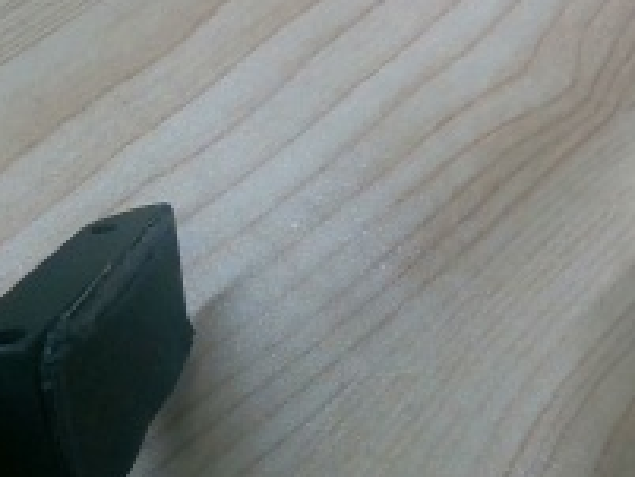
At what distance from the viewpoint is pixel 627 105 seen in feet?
0.39

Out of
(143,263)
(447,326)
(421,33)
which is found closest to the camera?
(143,263)

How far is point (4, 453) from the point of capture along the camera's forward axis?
0.07 metres

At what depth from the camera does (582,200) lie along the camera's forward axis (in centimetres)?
11.0

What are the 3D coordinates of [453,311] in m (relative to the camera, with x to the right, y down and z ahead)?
(0.021, 0.011, 0.105)

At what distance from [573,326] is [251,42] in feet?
0.26

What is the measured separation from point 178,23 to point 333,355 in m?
0.07

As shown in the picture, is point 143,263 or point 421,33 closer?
point 143,263

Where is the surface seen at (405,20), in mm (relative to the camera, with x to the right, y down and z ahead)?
(17, -41, 130)

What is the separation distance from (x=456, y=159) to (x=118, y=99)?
6.1 cm

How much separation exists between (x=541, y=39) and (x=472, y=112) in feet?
0.07

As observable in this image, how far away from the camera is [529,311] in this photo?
103 mm

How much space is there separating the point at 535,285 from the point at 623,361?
0.69 inches

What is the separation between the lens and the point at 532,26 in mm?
127

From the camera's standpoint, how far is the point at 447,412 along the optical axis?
0.10 meters

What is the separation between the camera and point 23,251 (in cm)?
11.7

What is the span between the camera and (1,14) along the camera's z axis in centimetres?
14.0

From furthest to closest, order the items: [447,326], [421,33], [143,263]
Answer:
[421,33] > [447,326] > [143,263]

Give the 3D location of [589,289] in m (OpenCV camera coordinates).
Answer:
(0.043, 0.008, 0.104)

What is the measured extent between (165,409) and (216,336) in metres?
0.01

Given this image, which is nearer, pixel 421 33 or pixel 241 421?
pixel 241 421

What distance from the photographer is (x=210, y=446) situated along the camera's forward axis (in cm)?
10.0
